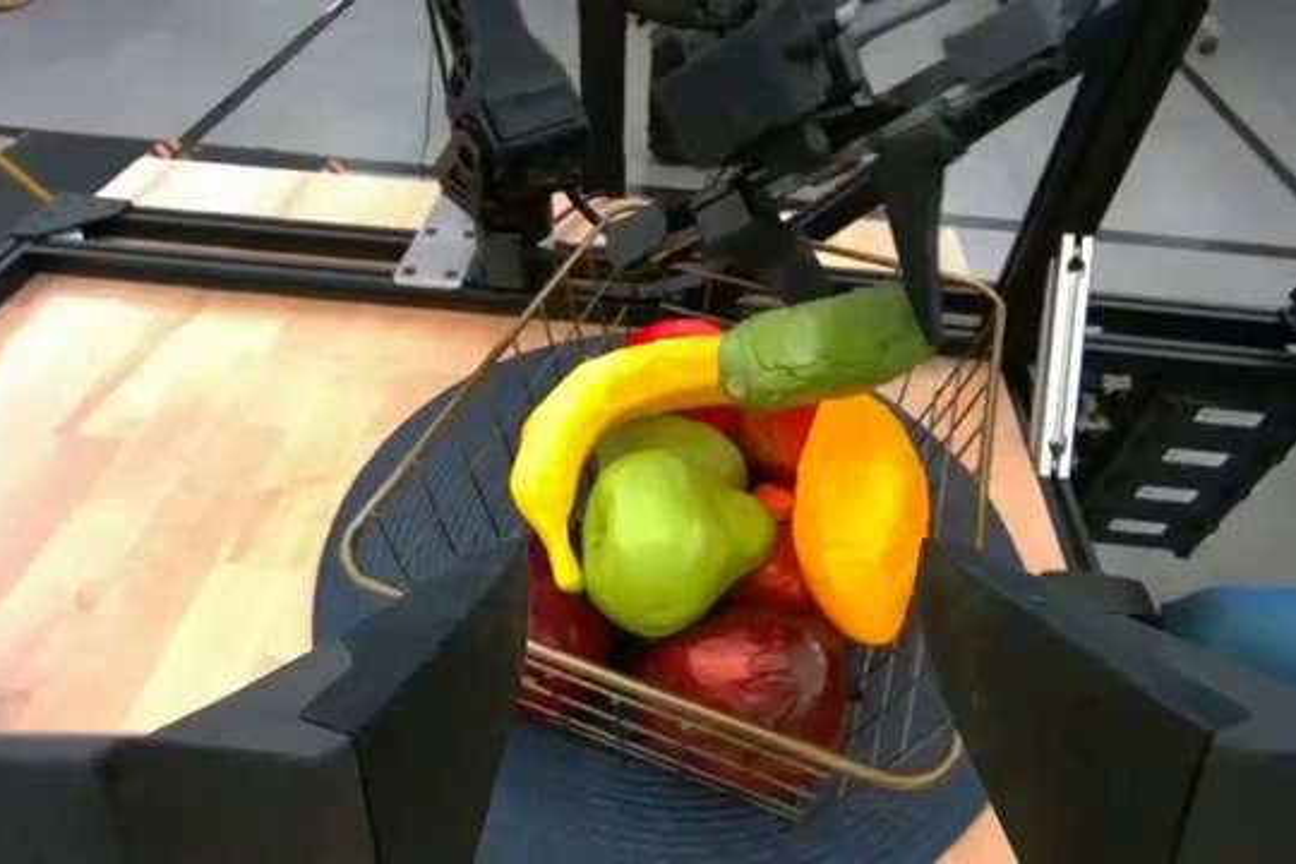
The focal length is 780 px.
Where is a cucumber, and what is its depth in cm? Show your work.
Location: (831, 346)
Edge pixels: (720, 375), (917, 326)
Apparent span = √((917 − 720)² + (375 − 326)²) = 203 px
Physical span ≈ 7.8 cm
Depth = focal length × physical span ÷ apparent span = 780 × 7.8 ÷ 203 = 30.0 cm
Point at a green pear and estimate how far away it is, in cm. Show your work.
Location: (678, 529)
Edge pixels: (594, 603), (716, 481)
Apparent span = √((716 − 594)² + (603 − 481)²) = 173 px
Physical span ≈ 7.1 cm
Depth = focal length × physical span ÷ apparent span = 780 × 7.1 ÷ 173 = 32.0 cm
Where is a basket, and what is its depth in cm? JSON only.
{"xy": [918, 742], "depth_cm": 35.8}
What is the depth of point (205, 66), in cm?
284.2
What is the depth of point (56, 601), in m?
0.39
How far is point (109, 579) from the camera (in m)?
0.40
